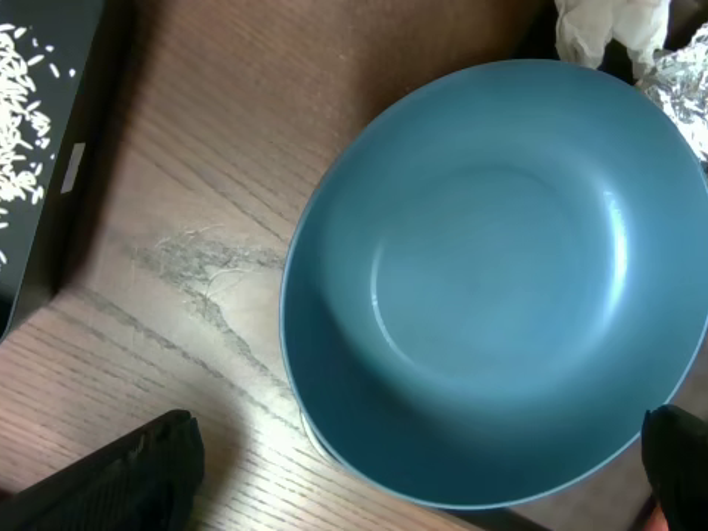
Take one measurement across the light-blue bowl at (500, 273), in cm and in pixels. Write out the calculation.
Actual size ≈ 19.8 cm
Opposite edges: (342, 461), (655, 107)
Size in pixels = √((655 - 342)² + (461 - 107)²) = 473 px
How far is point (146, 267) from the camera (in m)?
0.237
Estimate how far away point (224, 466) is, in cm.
26.5
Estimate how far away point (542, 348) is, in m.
0.268
